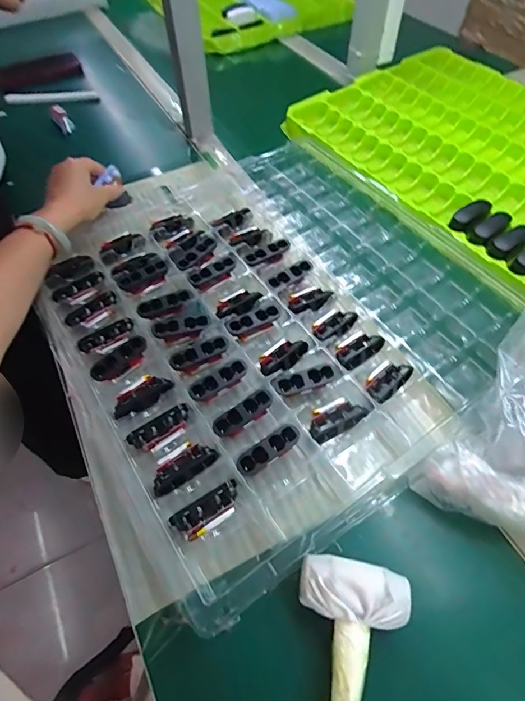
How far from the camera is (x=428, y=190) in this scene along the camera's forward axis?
587mm

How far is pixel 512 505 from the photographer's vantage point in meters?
0.302

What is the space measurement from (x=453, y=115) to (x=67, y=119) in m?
0.666

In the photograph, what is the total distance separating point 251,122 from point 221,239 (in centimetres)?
77.3

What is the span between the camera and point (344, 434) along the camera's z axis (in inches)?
14.97

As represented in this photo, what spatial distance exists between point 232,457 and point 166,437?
6.7 cm

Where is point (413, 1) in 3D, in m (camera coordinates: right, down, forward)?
(0.411, -0.950, 1.079)

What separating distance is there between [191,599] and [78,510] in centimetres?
87.9

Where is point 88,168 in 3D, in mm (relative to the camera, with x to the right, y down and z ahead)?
(-231, -241, 529)

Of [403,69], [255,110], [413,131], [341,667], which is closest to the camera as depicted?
[341,667]

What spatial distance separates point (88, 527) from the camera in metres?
1.051

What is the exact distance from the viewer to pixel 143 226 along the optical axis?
55.2 cm

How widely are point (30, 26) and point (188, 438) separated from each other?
120.0 centimetres

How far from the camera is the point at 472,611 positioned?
0.343m

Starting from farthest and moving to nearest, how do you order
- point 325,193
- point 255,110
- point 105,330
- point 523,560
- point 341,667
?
point 255,110
point 325,193
point 105,330
point 523,560
point 341,667

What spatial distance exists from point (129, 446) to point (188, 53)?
55.2 centimetres

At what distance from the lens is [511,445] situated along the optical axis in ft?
1.107

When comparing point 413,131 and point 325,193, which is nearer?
point 325,193

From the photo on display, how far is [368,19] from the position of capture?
69.0 cm

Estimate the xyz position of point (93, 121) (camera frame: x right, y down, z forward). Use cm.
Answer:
(-32.4, -43.8, 76.3)

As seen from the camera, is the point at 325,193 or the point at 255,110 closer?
the point at 325,193

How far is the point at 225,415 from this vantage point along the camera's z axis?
0.380m

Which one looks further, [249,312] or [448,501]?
[249,312]
